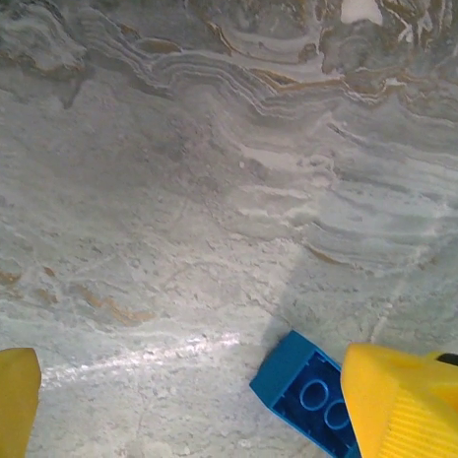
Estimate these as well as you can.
L/R offset to the blue lego at <297, 379> from the tips in metres?
Answer:
right 0.045m
Along the approach axis only, how far from the fingertips to the blue lego at <297, 379> in metres?
Answer:
0.047m
